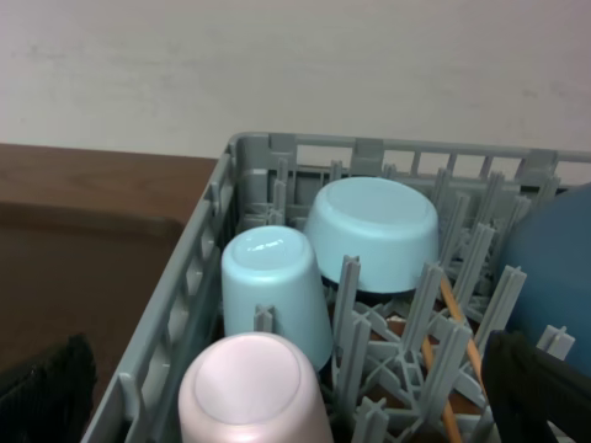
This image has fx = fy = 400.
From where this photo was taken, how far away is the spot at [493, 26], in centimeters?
Roughly 51 cm from the viewpoint.
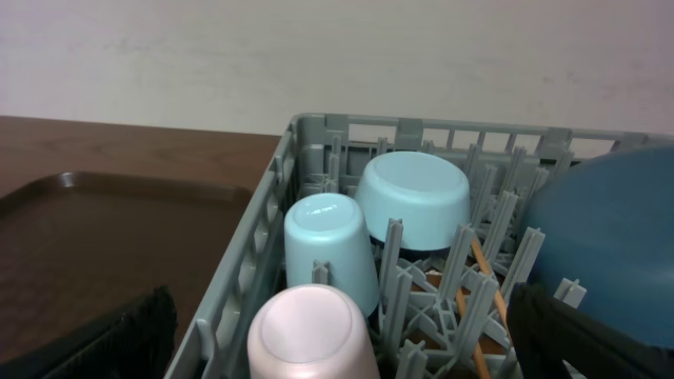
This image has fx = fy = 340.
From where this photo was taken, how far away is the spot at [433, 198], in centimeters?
Roughly 28 cm from the viewpoint.
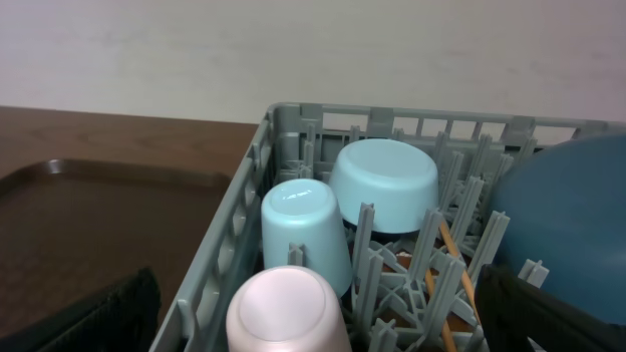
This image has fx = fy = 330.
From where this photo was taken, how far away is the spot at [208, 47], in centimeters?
Roughly 56 cm from the viewpoint.
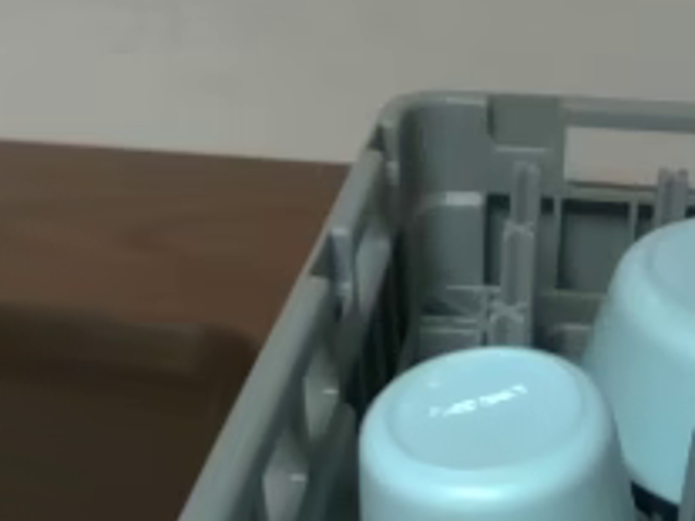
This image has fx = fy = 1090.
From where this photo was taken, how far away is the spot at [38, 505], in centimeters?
Roughly 38 cm from the viewpoint.
